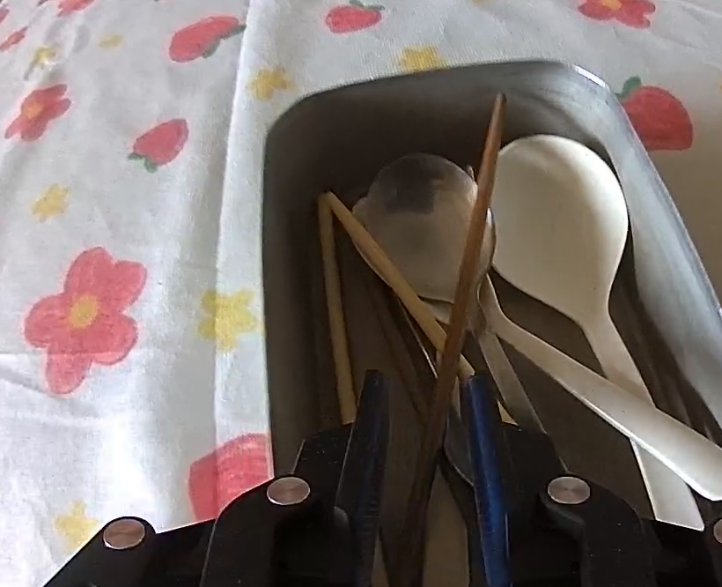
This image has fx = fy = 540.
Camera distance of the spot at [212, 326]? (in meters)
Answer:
0.209m.
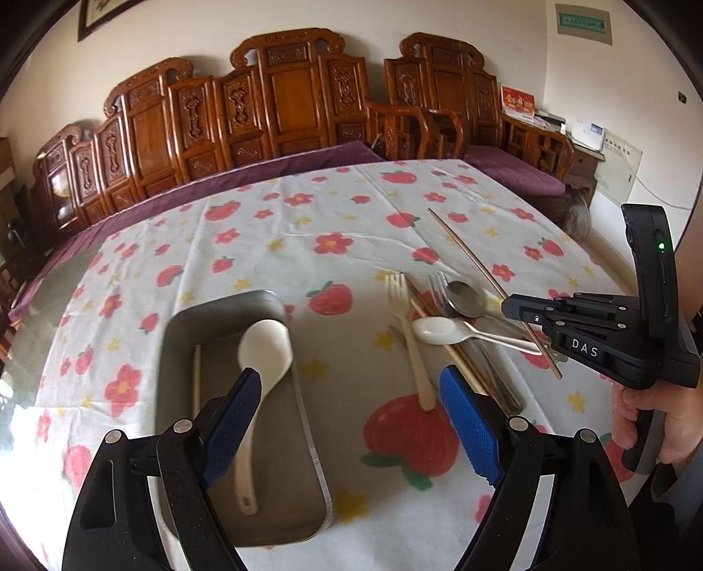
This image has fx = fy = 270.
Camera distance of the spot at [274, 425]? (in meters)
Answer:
0.206m.
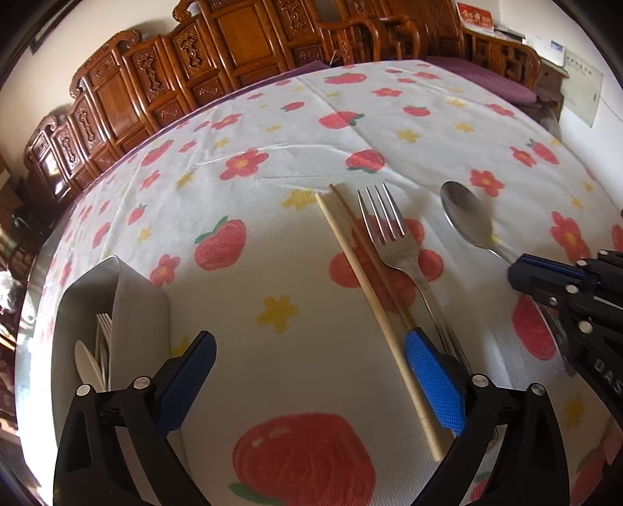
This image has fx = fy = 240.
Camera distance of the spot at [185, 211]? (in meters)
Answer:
0.220m.
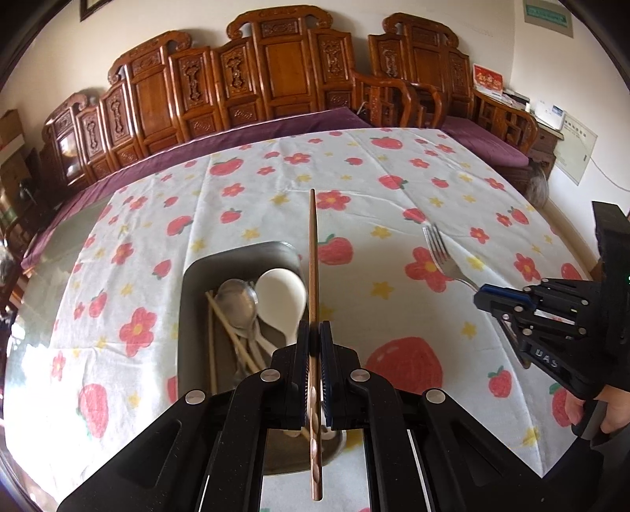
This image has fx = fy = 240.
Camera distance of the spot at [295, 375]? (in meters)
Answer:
0.075m.
